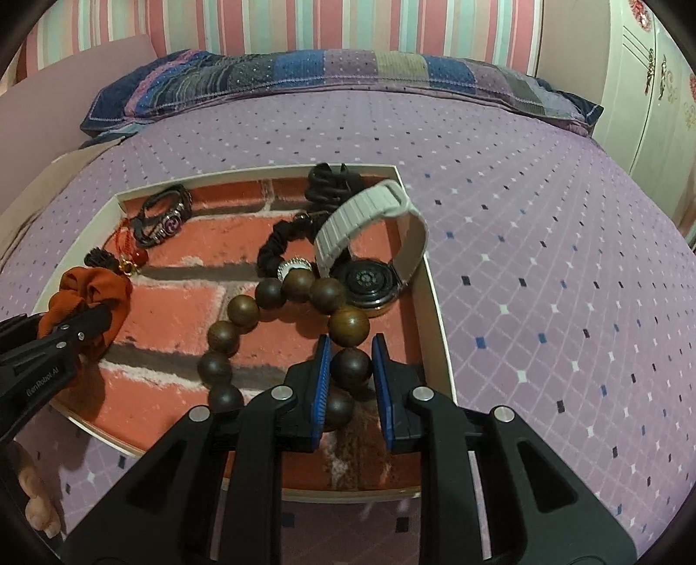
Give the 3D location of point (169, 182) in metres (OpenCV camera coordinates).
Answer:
(-0.188, -0.100, 0.227)

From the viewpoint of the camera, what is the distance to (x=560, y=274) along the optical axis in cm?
18.7

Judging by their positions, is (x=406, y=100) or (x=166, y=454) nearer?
(x=166, y=454)

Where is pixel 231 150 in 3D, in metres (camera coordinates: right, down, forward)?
(-0.175, -0.190, 0.346)

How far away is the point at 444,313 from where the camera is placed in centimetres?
16.5

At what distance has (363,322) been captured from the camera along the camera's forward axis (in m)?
0.13

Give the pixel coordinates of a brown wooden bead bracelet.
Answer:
(239, 311)

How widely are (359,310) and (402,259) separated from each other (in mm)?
56

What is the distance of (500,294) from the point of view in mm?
174

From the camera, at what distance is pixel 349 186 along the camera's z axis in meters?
0.20

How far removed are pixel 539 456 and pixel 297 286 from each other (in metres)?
0.14

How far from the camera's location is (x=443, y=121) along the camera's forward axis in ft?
1.52

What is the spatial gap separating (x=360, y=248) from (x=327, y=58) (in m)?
0.80

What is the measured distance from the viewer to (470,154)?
0.34 meters

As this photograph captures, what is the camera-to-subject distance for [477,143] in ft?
1.25

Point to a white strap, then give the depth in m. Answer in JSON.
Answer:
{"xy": [369, 277], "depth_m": 0.167}

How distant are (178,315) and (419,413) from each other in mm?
165

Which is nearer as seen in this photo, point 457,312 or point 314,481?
point 314,481

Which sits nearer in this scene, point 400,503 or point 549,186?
point 400,503
